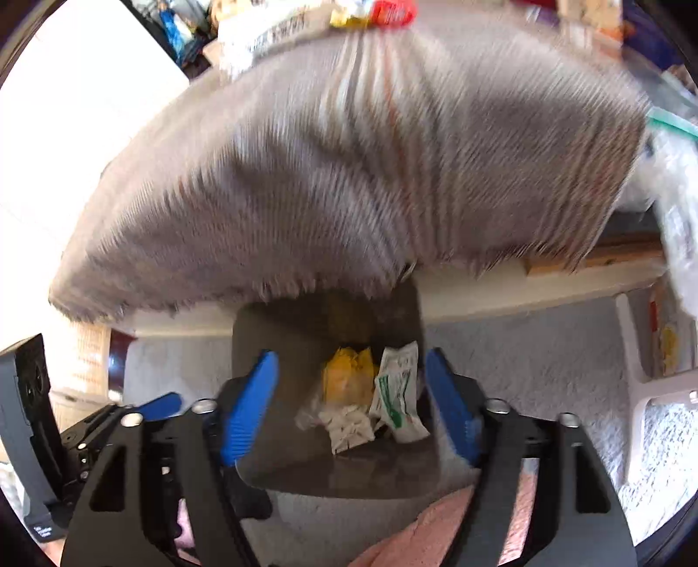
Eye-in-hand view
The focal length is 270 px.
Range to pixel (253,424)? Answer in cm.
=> 8.2cm
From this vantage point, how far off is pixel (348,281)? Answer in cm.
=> 21.7cm
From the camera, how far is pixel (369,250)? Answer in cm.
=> 17.5cm
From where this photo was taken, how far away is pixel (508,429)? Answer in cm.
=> 6.0cm
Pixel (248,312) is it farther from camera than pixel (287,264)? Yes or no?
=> yes
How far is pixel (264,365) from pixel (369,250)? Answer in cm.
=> 10.4cm
